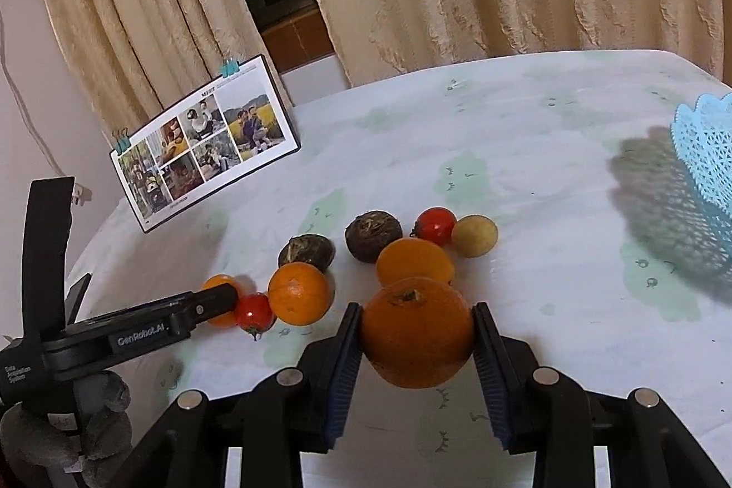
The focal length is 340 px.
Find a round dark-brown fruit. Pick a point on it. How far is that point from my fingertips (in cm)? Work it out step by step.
Where the fingertips would meet: pixel (417, 322), depth ≈ 12.9 cm
Round dark-brown fruit: pixel (370, 232), depth ≈ 22.2 cm
Ahead = object depth − fingertip depth = 22.2 − 12.9 = 9.3 cm
Right of the fingertips ≈ -3.0 cm
Down from the fingertips ≈ -3.3 cm
Straight-line distance = √(ahead² + right² + down²) = √(9.3² + (-3.0)² + (-3.3)²) = 10.3 cm
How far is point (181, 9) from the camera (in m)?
0.479
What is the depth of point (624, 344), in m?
0.136
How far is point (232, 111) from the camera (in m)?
0.386
